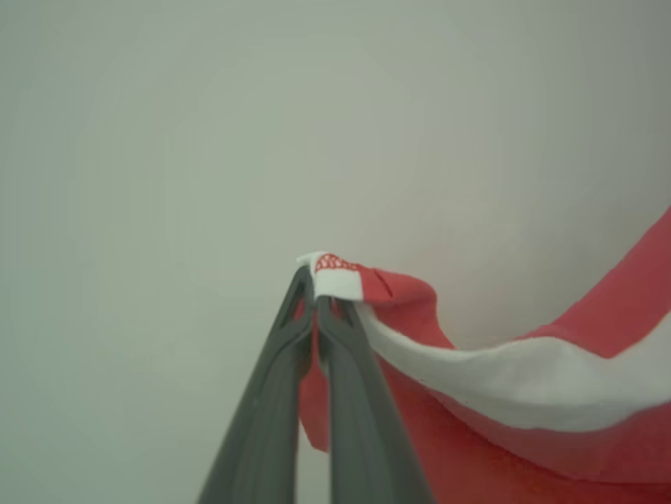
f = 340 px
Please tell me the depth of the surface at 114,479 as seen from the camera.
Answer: Looks like 30.3cm.
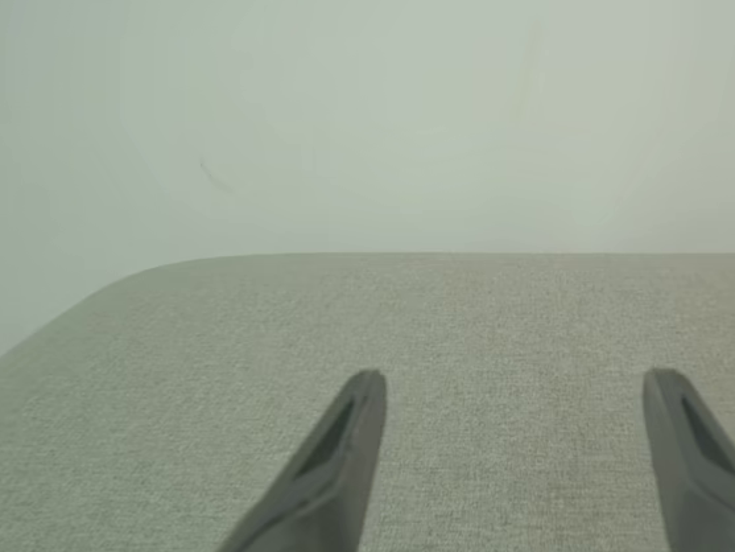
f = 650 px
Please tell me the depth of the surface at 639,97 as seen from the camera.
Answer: Looks like 58.2cm.
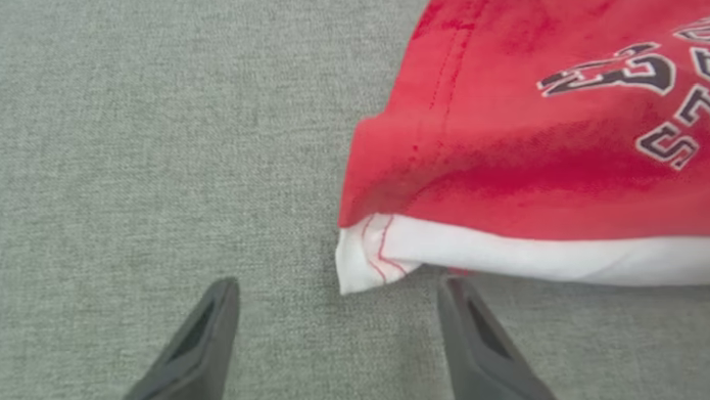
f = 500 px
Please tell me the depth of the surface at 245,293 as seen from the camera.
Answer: Looks like 12.9cm.
